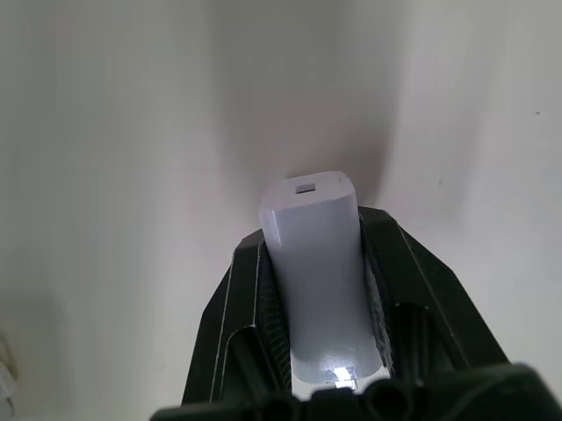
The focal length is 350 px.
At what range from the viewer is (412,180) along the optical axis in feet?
0.319

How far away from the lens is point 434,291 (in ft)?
0.202

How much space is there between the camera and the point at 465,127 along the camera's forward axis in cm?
9.2

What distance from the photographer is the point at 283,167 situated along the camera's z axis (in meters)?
0.099

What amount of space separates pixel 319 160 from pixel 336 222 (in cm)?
2.9

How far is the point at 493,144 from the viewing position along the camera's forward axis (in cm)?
9.3

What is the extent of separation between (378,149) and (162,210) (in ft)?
0.217

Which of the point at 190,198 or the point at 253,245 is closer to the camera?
the point at 253,245

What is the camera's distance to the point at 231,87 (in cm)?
9.3

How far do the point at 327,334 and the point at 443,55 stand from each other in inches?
2.93

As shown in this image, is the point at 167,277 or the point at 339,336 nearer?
the point at 339,336

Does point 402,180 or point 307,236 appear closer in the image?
point 307,236

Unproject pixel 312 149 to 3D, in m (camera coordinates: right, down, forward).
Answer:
(0.010, -0.017, 0.096)

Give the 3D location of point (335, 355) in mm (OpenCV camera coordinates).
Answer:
(14, 34, 80)

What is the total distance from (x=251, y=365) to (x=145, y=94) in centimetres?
7.5

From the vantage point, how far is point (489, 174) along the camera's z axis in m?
0.096

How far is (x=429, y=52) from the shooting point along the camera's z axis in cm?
8.7

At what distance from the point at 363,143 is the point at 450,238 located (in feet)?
0.129

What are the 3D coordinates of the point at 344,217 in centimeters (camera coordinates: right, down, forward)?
(1.4, 0.1, 7.4)

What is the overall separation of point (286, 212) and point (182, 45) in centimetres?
5.4

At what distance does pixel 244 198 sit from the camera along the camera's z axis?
0.104 meters
